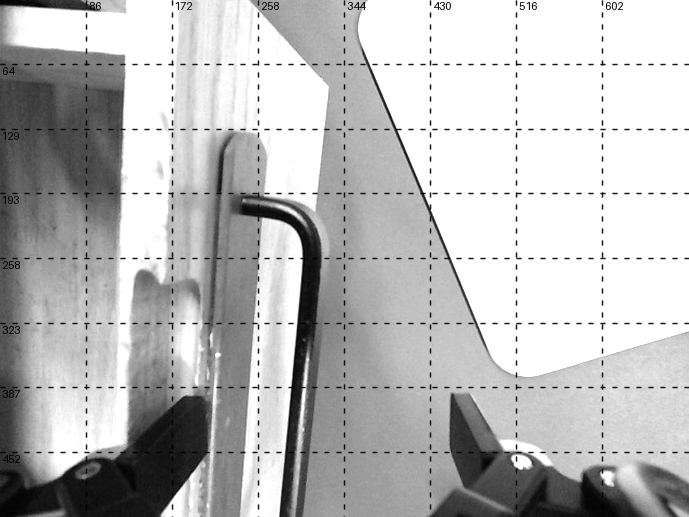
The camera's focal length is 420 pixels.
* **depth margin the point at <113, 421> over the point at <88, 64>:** 12.3 cm
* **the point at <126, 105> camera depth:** 11.5 cm
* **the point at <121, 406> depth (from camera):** 11.8 cm
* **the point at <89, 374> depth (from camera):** 27.6 cm
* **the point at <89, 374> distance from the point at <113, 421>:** 3.7 cm
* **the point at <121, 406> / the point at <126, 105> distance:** 8.5 cm
